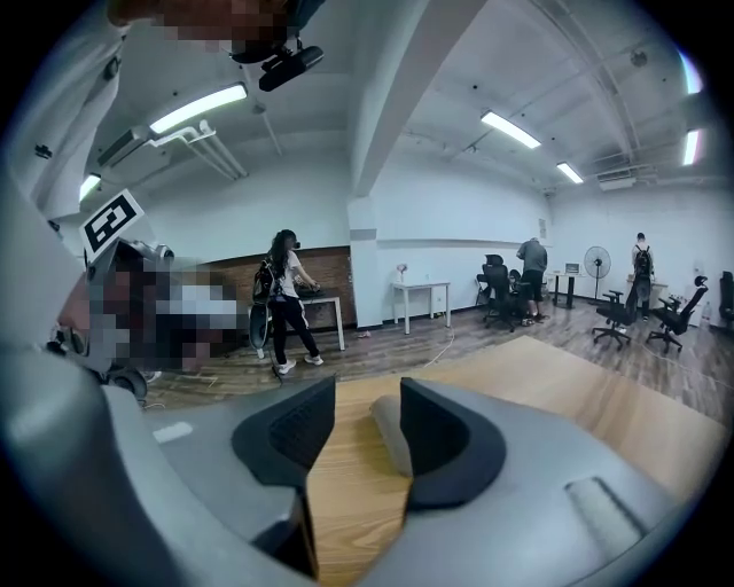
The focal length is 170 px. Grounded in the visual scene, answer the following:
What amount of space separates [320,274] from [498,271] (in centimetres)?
264.3

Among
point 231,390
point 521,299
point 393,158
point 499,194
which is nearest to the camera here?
point 231,390

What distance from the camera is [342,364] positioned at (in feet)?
6.114

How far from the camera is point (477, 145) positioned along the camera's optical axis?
2.266 meters

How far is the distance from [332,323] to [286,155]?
2893 millimetres

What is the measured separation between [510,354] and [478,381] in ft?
0.623

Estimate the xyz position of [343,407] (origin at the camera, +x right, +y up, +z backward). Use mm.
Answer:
(-51, -264, -348)

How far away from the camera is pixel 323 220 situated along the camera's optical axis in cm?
248.6

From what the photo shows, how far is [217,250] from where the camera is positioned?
7.261ft

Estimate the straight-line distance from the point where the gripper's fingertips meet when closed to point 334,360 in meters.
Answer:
2.026

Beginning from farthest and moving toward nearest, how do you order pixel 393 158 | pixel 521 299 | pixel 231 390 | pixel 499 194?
pixel 499 194
pixel 393 158
pixel 521 299
pixel 231 390

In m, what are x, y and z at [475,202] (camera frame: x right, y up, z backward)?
(2.184, 1.783, -2.887)

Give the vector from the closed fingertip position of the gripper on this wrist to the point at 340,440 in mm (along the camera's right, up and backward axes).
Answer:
(-42, -228, -157)

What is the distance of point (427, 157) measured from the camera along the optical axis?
2595 mm

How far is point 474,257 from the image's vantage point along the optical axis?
122.58 inches

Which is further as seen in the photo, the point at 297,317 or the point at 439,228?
the point at 439,228

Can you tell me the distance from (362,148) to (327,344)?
2.452 meters

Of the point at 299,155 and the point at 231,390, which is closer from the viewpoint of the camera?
the point at 231,390

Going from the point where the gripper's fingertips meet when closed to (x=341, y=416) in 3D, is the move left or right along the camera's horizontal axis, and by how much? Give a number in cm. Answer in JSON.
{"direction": "left", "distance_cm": 4.6}

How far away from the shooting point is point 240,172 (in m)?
1.995

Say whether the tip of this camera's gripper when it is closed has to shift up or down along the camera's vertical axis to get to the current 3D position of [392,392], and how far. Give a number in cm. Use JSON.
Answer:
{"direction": "down", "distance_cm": 19.4}

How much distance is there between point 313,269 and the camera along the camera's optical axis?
8.706 ft

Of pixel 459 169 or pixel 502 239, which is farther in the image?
pixel 502 239

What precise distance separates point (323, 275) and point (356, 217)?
1.030m

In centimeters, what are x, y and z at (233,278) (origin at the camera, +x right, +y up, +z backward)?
(-215.1, 22.0, -240.1)

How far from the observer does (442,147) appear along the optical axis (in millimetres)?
2288

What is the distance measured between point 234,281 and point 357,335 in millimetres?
2185
